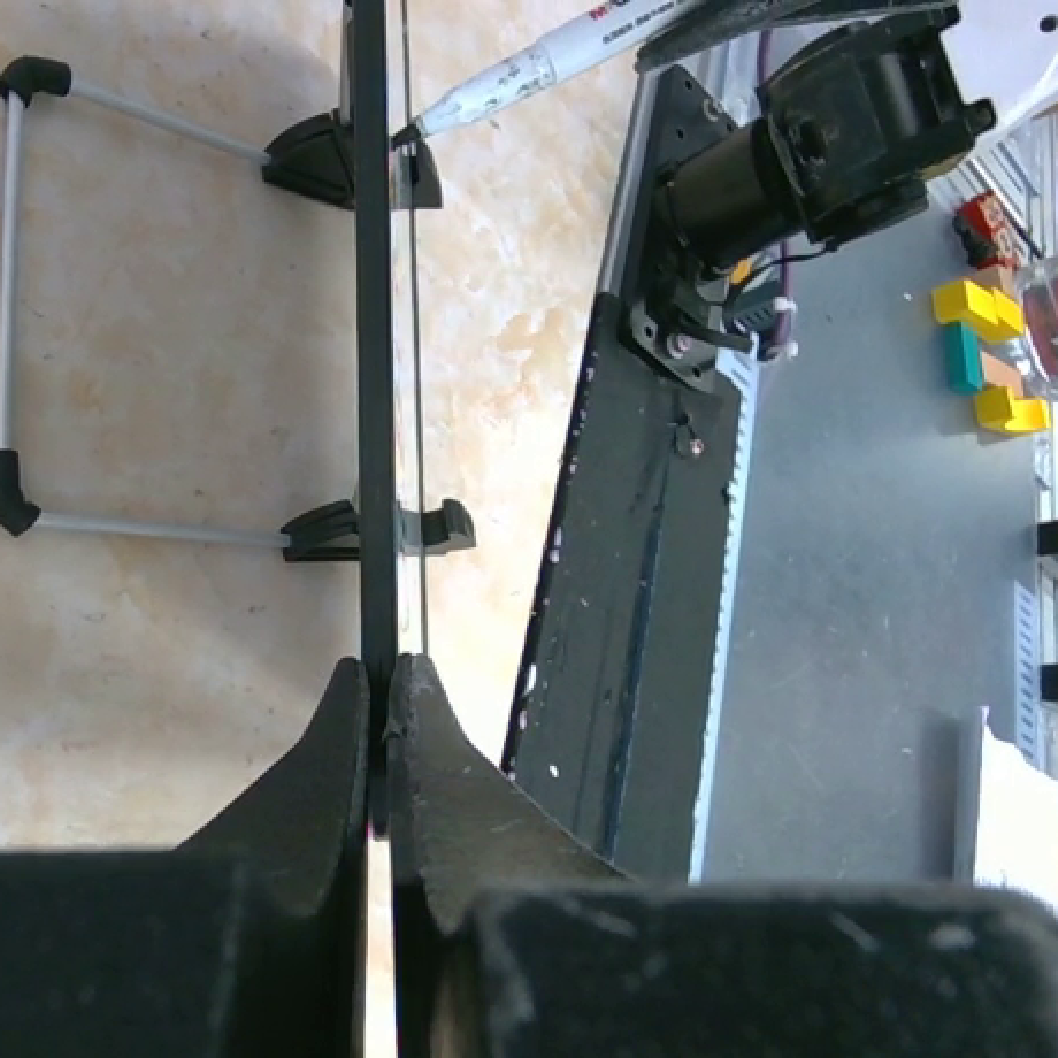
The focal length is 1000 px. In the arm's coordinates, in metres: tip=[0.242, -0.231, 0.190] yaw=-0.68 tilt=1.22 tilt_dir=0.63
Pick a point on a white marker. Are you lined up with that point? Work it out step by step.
White marker: pixel (502, 86)
Going straight down, the gripper lands at: (34, 752)
Error right in the image ≈ 0.030 m
Error up in the image ≈ 0.123 m
Image right, in the arm's axes = (cos(yaw), sin(yaw)) = (cos(-0.68), sin(-0.68)) = (0.778, -0.629)
Image up, in the arm's axes = (-sin(yaw), cos(yaw)) = (0.629, 0.778)
Move = error right × image right + error up × image up = 0.030 × (0.778, -0.629) + 0.123 × (0.629, 0.778) = (0.101, 0.077) m
Goal = tip + move = (0.242, -0.231) + (0.101, 0.077) = (0.343, -0.154) m
Distance to move = √(0.101² + 0.077²) = 0.127 m
Lined up (within 0.02 m)? 0.127 ≥ 0.02, so no
